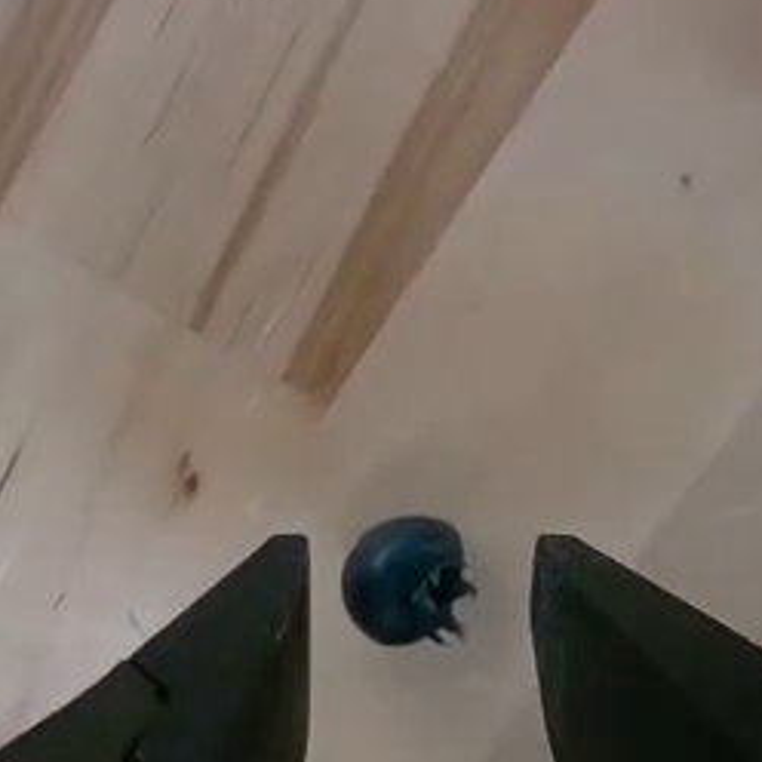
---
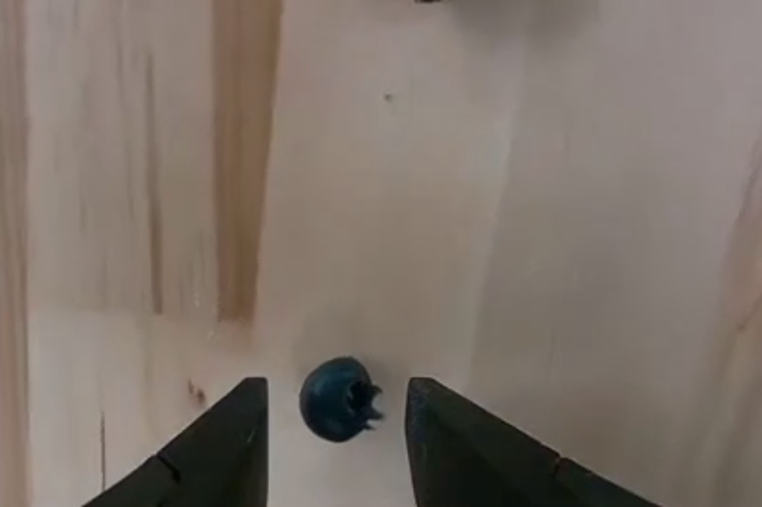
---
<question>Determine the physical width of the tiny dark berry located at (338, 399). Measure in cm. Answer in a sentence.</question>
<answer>Width-wise, the tiny dark berry located at (338, 399) comes in at 1.5 centimetres.</answer>
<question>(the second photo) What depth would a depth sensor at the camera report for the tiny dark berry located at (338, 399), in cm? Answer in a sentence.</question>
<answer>The picture puts the tiny dark berry located at (338, 399) at a depth of 11.5 centimetres.</answer>
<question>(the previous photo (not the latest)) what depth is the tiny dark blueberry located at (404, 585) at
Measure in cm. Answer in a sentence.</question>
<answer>The tiny dark blueberry located at (404, 585) appears at a camera distance of 11.5 centimetres.</answer>
